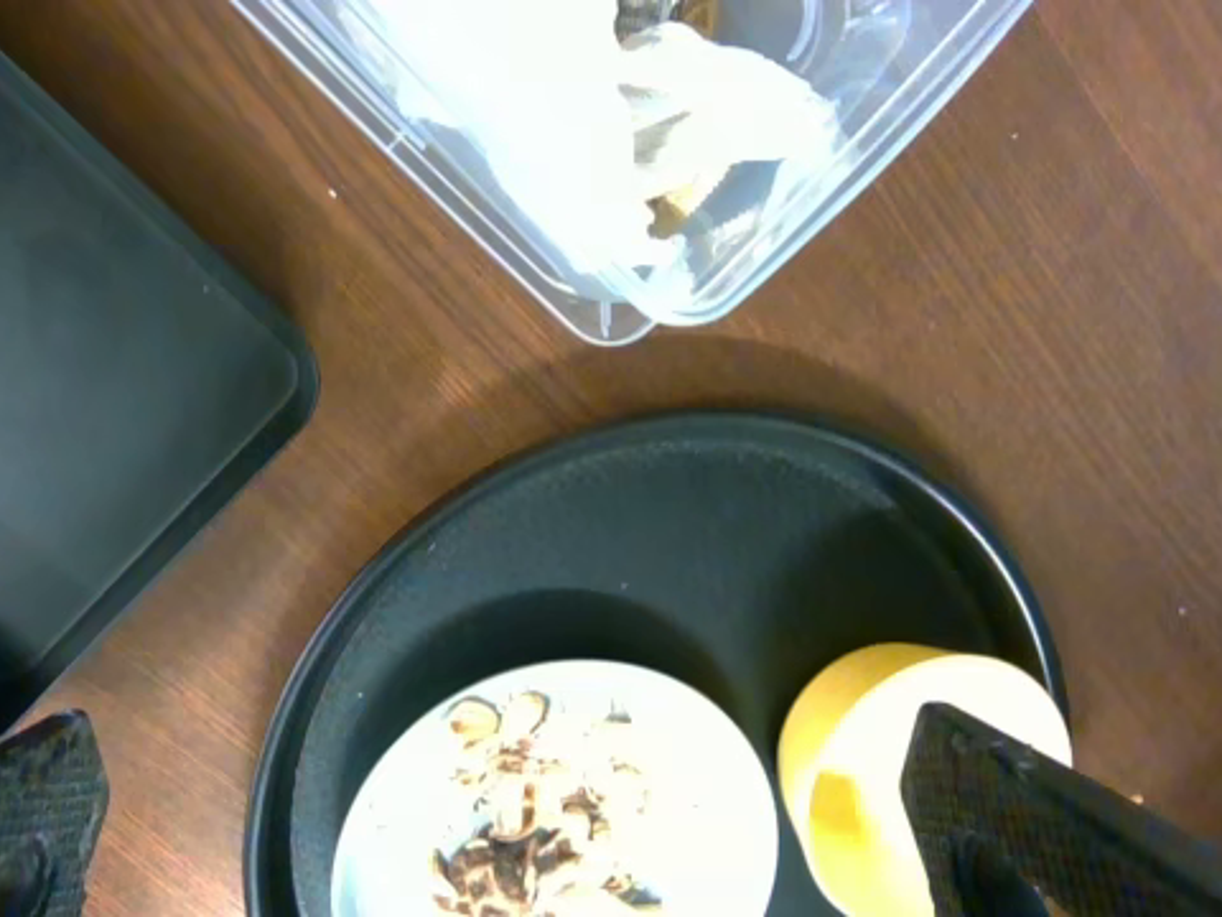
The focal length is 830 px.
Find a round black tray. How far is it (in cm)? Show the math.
Position in the image: (703, 546)
Edge pixels: (271, 728), (980, 524)
Size in pixels = sqrt((980 - 271)^2 + (728 - 524)^2) = 738 px
Real size: about 30.5 cm
Depth = focal length * real size / size in pixels = 830 * 30.5 / 738 = 34.3 cm
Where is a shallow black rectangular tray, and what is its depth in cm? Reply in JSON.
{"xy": [8, 383], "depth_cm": 29.2}
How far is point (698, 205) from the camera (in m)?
0.294
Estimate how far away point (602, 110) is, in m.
0.267
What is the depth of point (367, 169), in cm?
30.6
